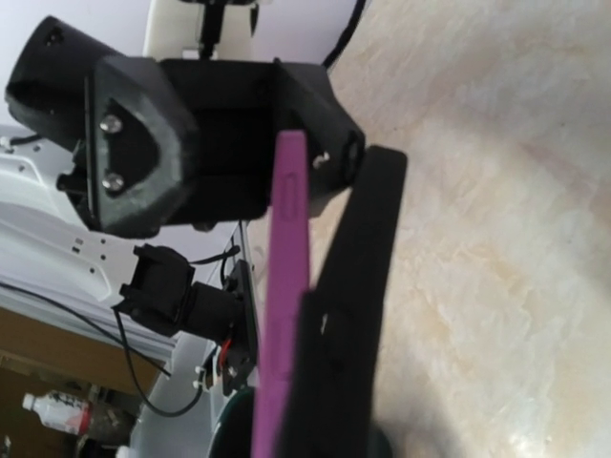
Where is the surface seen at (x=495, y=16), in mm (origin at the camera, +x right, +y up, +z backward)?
(146, 159, -332)

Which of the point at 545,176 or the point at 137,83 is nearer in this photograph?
the point at 137,83

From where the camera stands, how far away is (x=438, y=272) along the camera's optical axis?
0.962 ft

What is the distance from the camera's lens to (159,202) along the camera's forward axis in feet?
0.44

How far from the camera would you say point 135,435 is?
35.13 inches

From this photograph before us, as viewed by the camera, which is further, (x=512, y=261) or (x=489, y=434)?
(x=512, y=261)

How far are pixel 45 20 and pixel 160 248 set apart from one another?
1.111 ft

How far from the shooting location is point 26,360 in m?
1.51

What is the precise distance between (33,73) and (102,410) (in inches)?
34.89

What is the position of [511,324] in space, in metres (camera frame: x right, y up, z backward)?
(0.103, -0.047, -0.226)

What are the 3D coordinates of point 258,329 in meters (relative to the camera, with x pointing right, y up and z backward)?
(-0.047, -0.110, -0.529)

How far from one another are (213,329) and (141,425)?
45.2cm

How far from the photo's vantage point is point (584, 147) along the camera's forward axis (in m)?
0.22

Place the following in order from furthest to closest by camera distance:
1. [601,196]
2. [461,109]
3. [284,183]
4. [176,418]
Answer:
[176,418] → [461,109] → [601,196] → [284,183]

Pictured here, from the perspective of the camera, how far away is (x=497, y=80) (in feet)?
1.00

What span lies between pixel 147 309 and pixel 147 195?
0.41 metres

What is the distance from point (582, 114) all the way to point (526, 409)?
0.15 metres

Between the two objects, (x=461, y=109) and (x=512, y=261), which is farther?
(x=461, y=109)

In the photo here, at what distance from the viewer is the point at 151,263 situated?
1.735 feet

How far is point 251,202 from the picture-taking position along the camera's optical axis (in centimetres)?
20.7

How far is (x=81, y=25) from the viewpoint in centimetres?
58.9

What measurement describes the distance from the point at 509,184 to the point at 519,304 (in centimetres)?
7.4

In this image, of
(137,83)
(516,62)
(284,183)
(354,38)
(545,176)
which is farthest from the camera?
(354,38)
